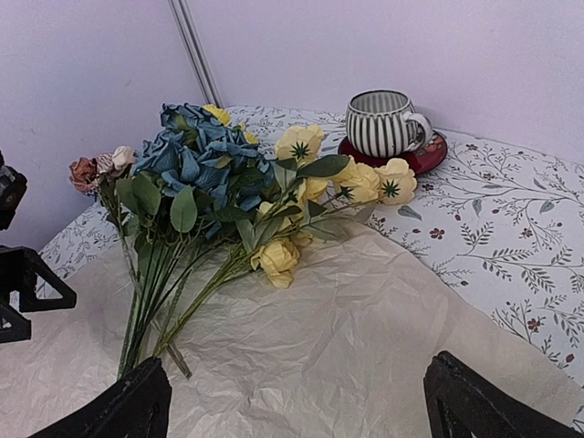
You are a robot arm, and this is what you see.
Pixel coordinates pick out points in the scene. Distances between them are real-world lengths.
Query: Straight-line distance, the spot at pixel x=350, y=349 to the spot at pixel x=320, y=411?
Result: The distance of the spot at pixel x=350, y=349 from the spot at pixel x=320, y=411 is about 5.8cm.
Query: Could you estimate how far the spot at pixel x=336, y=421 is from the camera?
Result: As far as I can tell, the spot at pixel x=336, y=421 is 19.8cm from the camera.
Query: How far would I have to move to get from the spot at pixel x=514, y=26 to the spot at pixel x=189, y=244 in a straight line?
Result: The distance separating the spot at pixel x=514, y=26 and the spot at pixel x=189, y=244 is roughly 48.5cm.
Query: How far off is the spot at pixel x=326, y=46 from whoever took this picture?
Result: Relative to the camera, the spot at pixel x=326, y=46 sits at a depth of 49.4cm.
Query: Report the depth value at the spot at pixel x=320, y=411.
Result: The spot at pixel x=320, y=411 has a depth from the camera of 20.5cm.
Query: How far away does the spot at pixel x=96, y=334 sit from the point where this was shot?
Result: Looking through the camera, the spot at pixel x=96, y=334 is about 30.2cm away.
Query: How far do you reckon the spot at pixel x=326, y=46 is from the spot at pixel x=96, y=334?
Result: A string stretched from the spot at pixel x=326, y=46 to the spot at pixel x=96, y=334 would measure 56.6cm.
